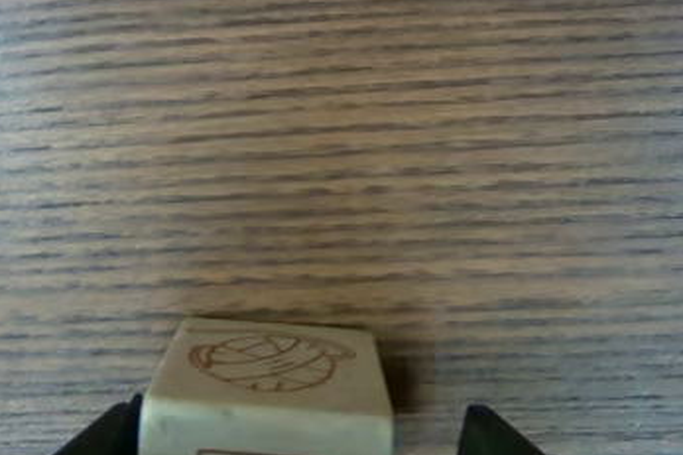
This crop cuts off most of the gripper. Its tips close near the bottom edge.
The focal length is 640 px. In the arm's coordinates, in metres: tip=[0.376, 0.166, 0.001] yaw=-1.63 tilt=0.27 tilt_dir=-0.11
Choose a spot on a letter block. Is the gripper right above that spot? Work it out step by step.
Letter block: pixel (266, 408)
Going straight down, the gripper lands at: (301, 435)
Error right in the picture ≈ -0.004 m
Error up in the picture ≈ 0.012 m
Picture right, in the arm's axes = (cos(yaw), sin(yaw)) = (cos(-1.63), sin(-1.63)) = (-0.059, -0.998)
Picture up, in the arm's axes = (-sin(yaw), cos(yaw)) = (0.998, -0.059)
Move = error right × picture right + error up × picture up = -0.004 × (-0.059, -0.998) + 0.012 × (0.998, -0.059) = (0.012, 0.003) m
Target = tip + move = (0.376, 0.166) + (0.012, 0.003) = (0.388, 0.169) m
Distance to move = √(0.012² + 0.003²) = 0.012 m
Lined up (within 0.02 m)? 0.012 < 0.02, so yes
